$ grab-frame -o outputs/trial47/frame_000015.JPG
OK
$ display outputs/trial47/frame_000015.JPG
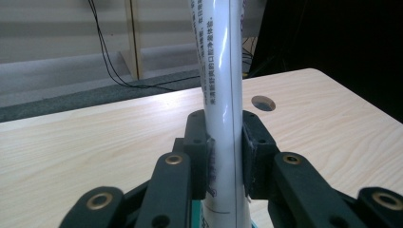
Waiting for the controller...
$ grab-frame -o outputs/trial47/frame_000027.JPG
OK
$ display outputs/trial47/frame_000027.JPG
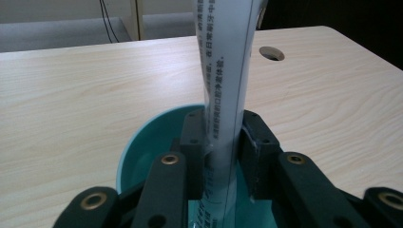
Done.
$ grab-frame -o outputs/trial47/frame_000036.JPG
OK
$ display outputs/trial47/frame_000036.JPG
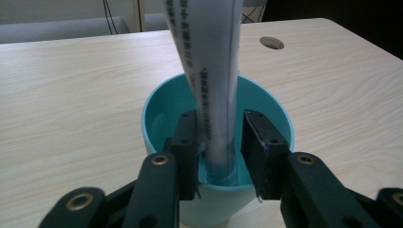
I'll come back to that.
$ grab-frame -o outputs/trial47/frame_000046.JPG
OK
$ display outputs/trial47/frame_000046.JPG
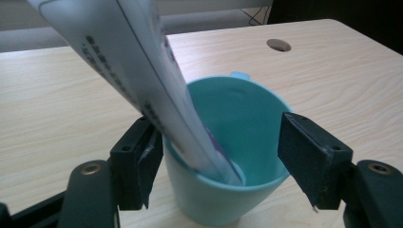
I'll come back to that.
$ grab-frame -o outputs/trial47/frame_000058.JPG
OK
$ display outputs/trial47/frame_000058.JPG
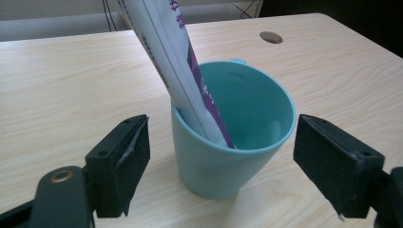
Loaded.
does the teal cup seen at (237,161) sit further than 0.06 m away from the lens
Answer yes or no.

Yes

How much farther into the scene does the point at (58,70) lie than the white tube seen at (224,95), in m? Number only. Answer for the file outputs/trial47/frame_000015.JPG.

1.432

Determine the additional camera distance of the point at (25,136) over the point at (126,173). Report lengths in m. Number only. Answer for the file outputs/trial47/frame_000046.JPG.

0.148

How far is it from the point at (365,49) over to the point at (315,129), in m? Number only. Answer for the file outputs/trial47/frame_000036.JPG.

0.304

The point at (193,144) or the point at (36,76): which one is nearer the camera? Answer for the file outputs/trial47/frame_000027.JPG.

point at (193,144)

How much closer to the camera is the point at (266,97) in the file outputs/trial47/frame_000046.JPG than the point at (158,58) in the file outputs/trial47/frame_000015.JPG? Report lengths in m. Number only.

1.611

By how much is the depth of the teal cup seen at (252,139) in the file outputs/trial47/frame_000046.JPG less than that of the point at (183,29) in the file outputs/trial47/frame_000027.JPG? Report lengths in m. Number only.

1.509

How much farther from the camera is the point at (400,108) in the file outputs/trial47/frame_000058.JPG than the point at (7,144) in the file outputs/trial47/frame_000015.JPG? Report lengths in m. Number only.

0.046

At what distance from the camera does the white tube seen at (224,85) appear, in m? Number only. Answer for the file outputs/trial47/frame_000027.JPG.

0.077

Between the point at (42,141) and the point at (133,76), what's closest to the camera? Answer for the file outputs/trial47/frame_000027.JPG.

point at (42,141)

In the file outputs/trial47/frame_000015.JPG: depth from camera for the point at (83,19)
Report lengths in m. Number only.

1.107

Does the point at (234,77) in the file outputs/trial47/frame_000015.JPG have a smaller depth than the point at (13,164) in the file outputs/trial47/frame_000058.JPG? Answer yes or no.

Yes

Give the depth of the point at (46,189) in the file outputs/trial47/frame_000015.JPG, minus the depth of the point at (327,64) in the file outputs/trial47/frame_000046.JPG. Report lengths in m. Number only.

-0.135

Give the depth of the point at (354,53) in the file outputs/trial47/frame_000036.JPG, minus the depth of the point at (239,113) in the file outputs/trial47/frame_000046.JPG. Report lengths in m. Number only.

0.239

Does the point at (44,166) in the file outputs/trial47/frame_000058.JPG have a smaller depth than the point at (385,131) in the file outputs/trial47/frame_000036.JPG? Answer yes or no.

Yes

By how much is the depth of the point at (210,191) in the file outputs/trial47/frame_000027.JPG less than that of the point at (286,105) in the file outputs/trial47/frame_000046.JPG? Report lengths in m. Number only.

0.034

